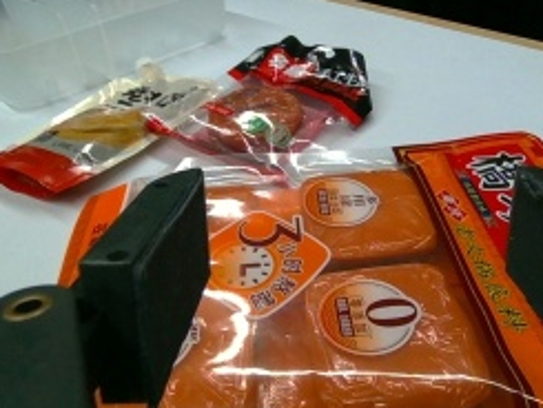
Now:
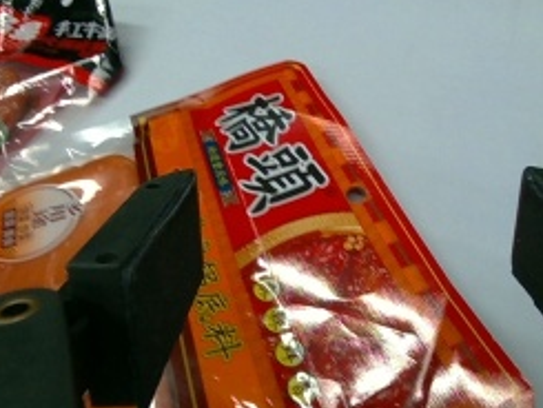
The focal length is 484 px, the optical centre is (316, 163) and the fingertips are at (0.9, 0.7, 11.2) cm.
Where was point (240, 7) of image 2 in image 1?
[462, 86]
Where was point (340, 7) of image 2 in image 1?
out of view
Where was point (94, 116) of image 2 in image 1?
[351, 143]
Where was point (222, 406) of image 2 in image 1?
[524, 362]
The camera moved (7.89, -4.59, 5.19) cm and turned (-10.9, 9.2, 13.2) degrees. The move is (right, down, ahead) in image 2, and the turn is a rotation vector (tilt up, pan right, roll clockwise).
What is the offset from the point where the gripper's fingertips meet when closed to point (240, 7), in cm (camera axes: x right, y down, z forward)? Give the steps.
In image 1: (462, 86)
Lens distortion: small
With the camera's turn undone = (462, 86) rotated by (10.9, -9.2, -13.2) degrees = (354, -32)
Shift in x = 354 - 240 = 114 px
Pixels from centre = 354 - 316 = 38 px
Depth = (focal length × move right - pixels from centre × move ahead) / shift = (484 × 7.89 - 38 × 5.19) / 114 = (3818.76 - 197.22) / 114 = 3621.54 / 114 = 31.8 cm
Right of the camera = (x - centre x) × depth / focal length = (240 - 316) × 31.8 / 484 = -5.0 cm
Down from the camera = (y - centre y) × depth / focal length = (7 - 163) × 31.8 / 484 = -10.2 cm
Offset = (right, down, depth) - fingertips = (-5.0, -10.2, 31.8) - (0.9, 0.7, 11.2) = (-5.9, -10.9, 20.6) cm
Between the fingers? no
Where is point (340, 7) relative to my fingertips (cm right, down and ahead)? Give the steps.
In image 1: out of view, so can't triangulate
Estimated depth ≈ 30.5 cm
Right of the camera = (x - centre x) × depth / focal length = (340 - 316) × 30.5 / 484 = 1.5 cm
Down from the camera = (y - centre y) × depth / focal length = (7 - 163) × 30.5 / 484 = -9.8 cm
Offset = (right, down, depth) - fingertips = (1.5, -9.8, 30.5) - (0.9, 0.7, 11.2) = (0.6, -10.5, 19.3) cm
Between the fingers? no
